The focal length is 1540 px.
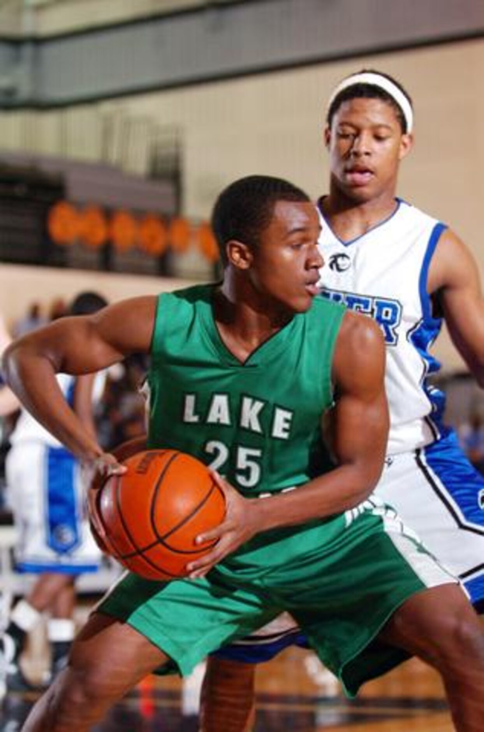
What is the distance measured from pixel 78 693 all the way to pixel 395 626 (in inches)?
29.0

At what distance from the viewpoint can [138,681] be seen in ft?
11.7

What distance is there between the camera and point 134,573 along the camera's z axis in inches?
141

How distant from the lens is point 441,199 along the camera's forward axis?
17.6 metres

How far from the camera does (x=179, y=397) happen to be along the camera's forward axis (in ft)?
11.9

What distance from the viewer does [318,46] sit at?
49.3ft

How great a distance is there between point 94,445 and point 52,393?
19cm

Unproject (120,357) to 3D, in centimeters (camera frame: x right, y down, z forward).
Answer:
(-29, -2, 365)

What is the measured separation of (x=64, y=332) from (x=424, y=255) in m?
1.07

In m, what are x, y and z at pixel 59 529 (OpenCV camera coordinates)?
(-0.88, 0.79, 7.44)

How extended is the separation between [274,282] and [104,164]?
51.2 ft

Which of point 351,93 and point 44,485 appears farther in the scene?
point 44,485

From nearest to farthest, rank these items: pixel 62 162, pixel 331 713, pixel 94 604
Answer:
1. pixel 331 713
2. pixel 94 604
3. pixel 62 162

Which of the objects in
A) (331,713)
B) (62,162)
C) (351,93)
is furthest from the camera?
(62,162)

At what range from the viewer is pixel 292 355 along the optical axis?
3.57 metres

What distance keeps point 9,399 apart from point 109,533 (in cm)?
252

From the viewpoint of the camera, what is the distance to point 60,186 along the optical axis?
17.6 meters

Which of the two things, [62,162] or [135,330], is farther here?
[62,162]

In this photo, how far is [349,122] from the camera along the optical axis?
4.20 metres

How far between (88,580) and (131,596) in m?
7.75

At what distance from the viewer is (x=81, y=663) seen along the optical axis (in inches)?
137

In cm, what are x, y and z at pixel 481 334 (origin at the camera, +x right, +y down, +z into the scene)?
(64, -8, 413)

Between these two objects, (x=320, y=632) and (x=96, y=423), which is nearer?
(x=320, y=632)
